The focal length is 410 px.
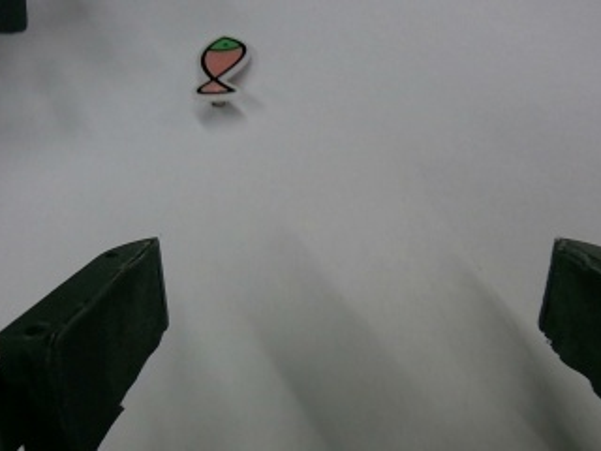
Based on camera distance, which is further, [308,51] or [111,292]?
[308,51]

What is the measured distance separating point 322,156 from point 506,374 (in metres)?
0.094

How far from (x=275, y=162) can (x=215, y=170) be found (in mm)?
24

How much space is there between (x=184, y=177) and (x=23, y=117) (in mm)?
102

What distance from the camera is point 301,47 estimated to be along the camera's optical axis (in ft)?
0.623

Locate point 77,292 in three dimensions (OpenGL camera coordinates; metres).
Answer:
(-0.037, -0.011, -0.068)

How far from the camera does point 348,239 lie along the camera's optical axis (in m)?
0.134

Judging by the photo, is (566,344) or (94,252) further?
(94,252)

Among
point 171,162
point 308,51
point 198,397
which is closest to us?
point 198,397

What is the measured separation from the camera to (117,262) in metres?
0.078

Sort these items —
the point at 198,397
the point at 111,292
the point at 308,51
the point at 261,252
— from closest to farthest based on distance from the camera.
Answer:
the point at 111,292, the point at 198,397, the point at 261,252, the point at 308,51

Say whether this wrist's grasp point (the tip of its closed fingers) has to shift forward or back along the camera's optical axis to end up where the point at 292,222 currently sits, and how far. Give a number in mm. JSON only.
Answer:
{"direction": "forward", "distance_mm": 30}

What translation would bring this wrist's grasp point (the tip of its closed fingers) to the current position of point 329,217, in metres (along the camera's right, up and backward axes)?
(-0.003, 0.009, -0.028)

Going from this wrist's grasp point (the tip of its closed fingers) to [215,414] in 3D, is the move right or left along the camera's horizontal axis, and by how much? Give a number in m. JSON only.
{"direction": "left", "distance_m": 0.037}

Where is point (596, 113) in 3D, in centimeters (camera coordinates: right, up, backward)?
(10.7, 4.0, -14.2)

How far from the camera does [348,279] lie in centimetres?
12.7

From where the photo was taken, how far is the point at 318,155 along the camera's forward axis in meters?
0.155

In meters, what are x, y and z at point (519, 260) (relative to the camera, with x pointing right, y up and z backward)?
(0.066, -0.010, -0.120)

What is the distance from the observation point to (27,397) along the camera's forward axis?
0.188ft

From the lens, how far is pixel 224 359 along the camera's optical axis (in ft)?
0.399

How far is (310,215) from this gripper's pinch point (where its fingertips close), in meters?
0.033

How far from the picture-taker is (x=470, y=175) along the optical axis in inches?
5.45

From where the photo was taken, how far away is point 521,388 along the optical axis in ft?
0.339

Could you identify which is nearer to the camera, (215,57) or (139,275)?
(139,275)

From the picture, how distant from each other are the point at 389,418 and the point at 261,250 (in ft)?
0.210

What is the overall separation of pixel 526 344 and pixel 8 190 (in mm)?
202

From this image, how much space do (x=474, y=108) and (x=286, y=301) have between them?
0.335 ft
